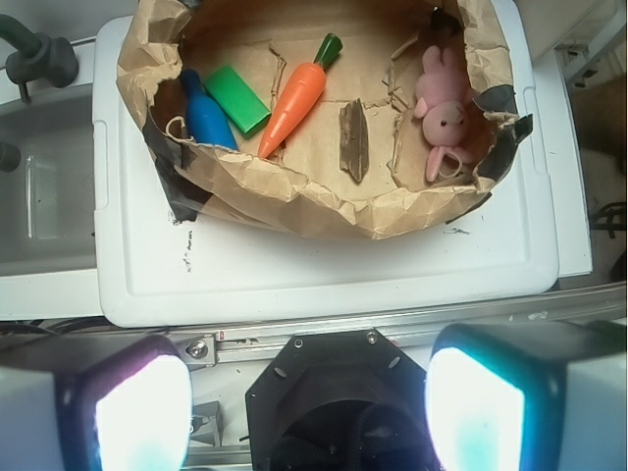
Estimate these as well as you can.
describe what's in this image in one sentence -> A top-down view of a torn paper bag on a white plastic lid, holding several small objects including a toy carrot and a pink bunny, with a sink to the left and the gripper at the bottom edge.
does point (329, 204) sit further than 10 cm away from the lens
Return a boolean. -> True
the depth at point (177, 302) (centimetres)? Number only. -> 28.5
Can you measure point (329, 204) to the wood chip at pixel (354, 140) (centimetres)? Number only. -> 13.4
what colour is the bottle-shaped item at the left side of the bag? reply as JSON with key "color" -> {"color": "blue"}
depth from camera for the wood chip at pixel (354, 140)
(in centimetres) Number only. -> 29.1
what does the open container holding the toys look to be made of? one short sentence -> It looks like crumpled brown paper.
